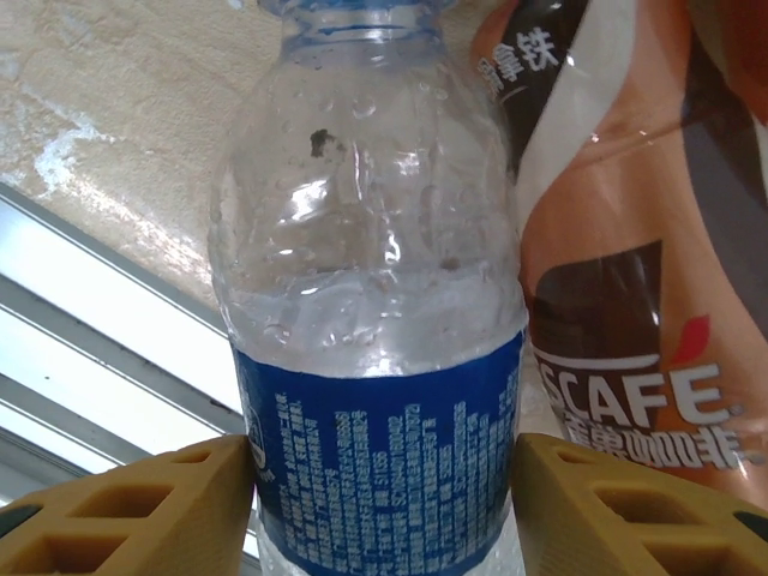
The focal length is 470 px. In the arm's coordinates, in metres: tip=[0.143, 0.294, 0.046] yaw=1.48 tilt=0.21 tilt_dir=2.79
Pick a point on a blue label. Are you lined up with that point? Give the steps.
Blue label: at (382, 468)
Spot straight below the gripper: (384, 455)
Offset right in the image ≈ -0.001 m
Offset up in the image ≈ 0.012 m (measured in the arm's xy plane; from this camera angle, the point appears below the landing spot)
Image right, in the arm's axes = (cos(yaw), sin(yaw)) = (cos(1.48), sin(1.48)) = (0.091, 0.996)
Image up, in the arm's axes = (-sin(yaw), cos(yaw)) = (-0.996, 0.091)
Move = offset right · image right + offset up · image up = -0.001 · (0.091, 0.996) + 0.012 · (-0.996, 0.091) = (-0.012, 0.000) m
New position = tip + move = (0.143, 0.294) + (-0.012, 0.000) = (0.131, 0.294) m
Distance to move = √((-0.012)² + 0.000²) = 0.012 m
Lined up (within 0.02 m)? 0.012 < 0.02, so yes
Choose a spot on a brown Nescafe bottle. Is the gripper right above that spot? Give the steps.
Brown Nescafe bottle: at (624, 300)
Spot straight below the gripper: (384, 455)
Offset right in the image ≈ 0.038 m
Offset up in the image ≈ 0.035 m
Image right, in the arm's axes = (cos(yaw), sin(yaw)) = (cos(1.48), sin(1.48)) = (0.091, 0.996)
Image up, in the arm's axes = (-sin(yaw), cos(yaw)) = (-0.996, 0.091)
Move = offset right · image right + offset up · image up = 0.038 · (0.091, 0.996) + 0.035 · (-0.996, 0.091) = (-0.031, 0.041) m
New position = tip + move = (0.143, 0.294) + (-0.031, 0.041) = (0.112, 0.335) m
Distance to move = √((-0.031)² + 0.041²) = 0.051 m
Lined up (within 0.02 m)? 0.051 ≥ 0.02, so no
